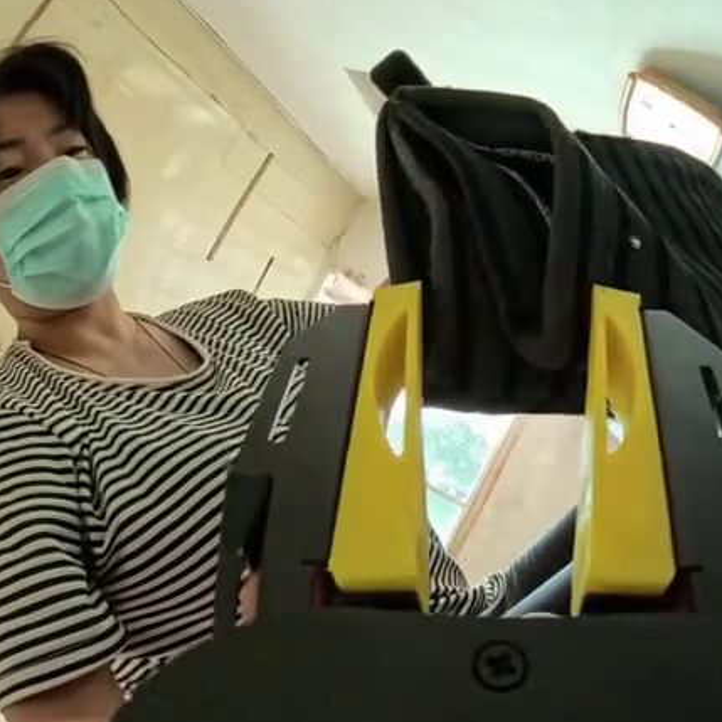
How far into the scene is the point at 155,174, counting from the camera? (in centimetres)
It's roughly 272.7 cm from the lens.

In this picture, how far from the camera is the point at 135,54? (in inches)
The camera is 85.8 in from the point at 135,54.

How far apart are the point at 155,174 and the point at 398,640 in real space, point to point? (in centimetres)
Around 319.2 cm.

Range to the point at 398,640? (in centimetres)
I'd say 5.2 cm.

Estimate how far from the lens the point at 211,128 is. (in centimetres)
Approximately 280.0 cm.

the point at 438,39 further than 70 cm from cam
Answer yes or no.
Yes

